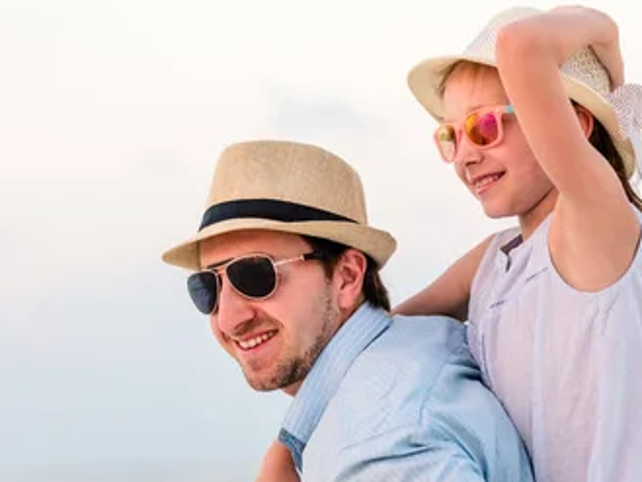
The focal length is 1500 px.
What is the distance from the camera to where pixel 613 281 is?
246 cm

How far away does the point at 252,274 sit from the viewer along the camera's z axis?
9.93ft

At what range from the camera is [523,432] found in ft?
8.74

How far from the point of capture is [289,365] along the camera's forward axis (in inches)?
117

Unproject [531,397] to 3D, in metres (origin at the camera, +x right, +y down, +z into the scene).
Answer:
(0.37, 0.27, 2.62)

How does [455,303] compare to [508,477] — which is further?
[455,303]

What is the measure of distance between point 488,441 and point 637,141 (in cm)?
69

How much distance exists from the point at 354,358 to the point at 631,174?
0.64 m

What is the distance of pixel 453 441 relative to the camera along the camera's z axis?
2.49 meters

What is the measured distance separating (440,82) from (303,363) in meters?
0.64

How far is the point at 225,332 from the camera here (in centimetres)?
305

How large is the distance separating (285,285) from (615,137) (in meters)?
0.72

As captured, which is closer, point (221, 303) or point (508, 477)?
point (508, 477)

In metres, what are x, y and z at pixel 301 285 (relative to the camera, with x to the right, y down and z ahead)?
(-0.04, 0.09, 3.04)

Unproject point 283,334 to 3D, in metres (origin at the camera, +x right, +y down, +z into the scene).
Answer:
(-0.07, 0.19, 3.00)

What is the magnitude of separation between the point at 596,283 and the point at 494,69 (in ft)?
1.84

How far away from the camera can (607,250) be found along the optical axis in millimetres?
2447

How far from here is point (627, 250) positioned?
2470 millimetres

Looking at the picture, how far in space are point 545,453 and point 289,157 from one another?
87cm

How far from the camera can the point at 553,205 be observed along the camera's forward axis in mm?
2802
